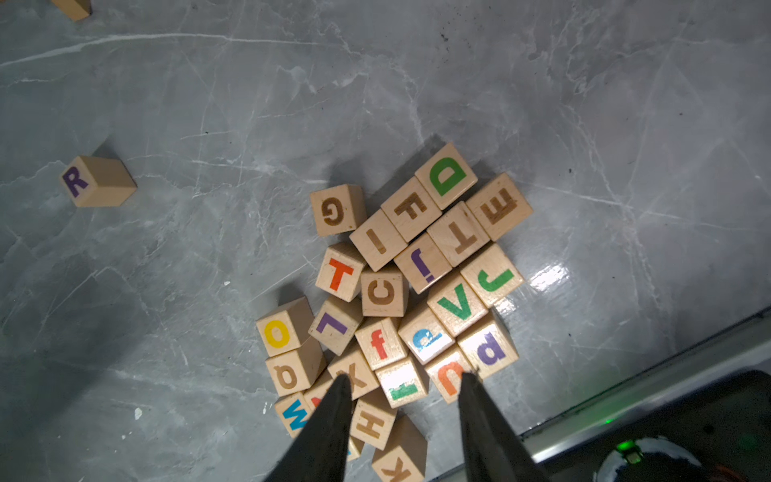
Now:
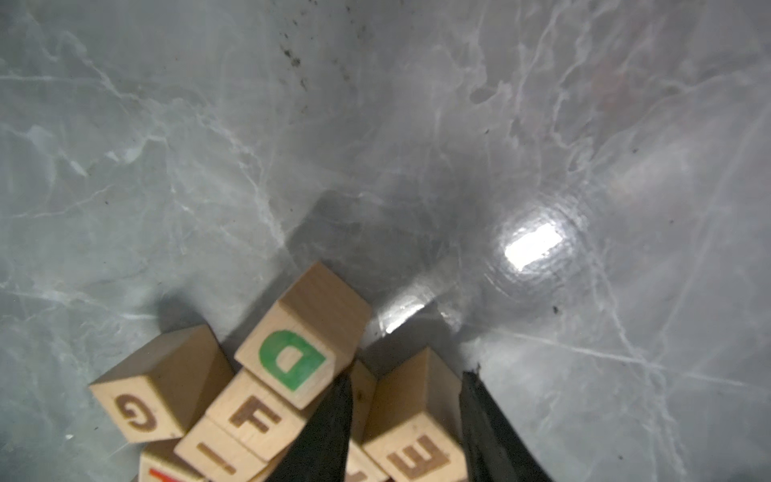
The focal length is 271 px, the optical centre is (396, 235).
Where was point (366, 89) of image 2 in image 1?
[478, 52]
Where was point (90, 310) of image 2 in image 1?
[284, 178]
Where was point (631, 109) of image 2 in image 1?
[603, 64]
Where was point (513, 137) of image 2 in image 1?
[548, 76]
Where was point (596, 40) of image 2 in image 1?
[586, 34]
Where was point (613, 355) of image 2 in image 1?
[603, 199]
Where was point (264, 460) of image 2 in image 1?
[406, 242]
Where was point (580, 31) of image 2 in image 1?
[578, 30]
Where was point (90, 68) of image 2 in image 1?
[340, 40]
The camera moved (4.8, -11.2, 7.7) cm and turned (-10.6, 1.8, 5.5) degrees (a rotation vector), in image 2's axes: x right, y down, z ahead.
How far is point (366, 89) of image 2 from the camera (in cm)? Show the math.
In image 1: (478, 52)
Lens distortion: small, but non-square pixels can throw off triangulation
Estimated depth ≈ 8.8 cm
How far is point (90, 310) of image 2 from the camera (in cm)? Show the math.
In image 1: (284, 178)
Lens distortion: small
Corrected for the turn = (284, 178) rotated by (10.6, -1.8, -5.5) degrees = (259, 134)
Shift in y = 134 - 310 = -176 px
Pixels from centre = 134 - 235 = -101 px
Depth = (focal length · move down - pixels from centre · move ahead) / shift = (271 · (-11.2) - (-101) · 7.7) / (-176) = (-3035.2 - (-777.7)) / (-176) = -2257.5 / (-176) = 12.8 cm
